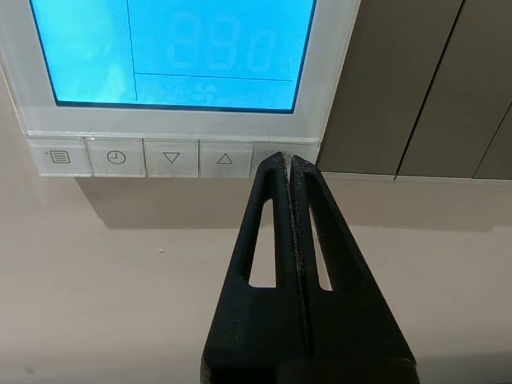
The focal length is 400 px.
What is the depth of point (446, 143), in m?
0.130
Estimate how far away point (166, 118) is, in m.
0.113
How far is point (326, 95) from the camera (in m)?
0.112
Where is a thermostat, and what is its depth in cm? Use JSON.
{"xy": [171, 51], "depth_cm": 10.1}
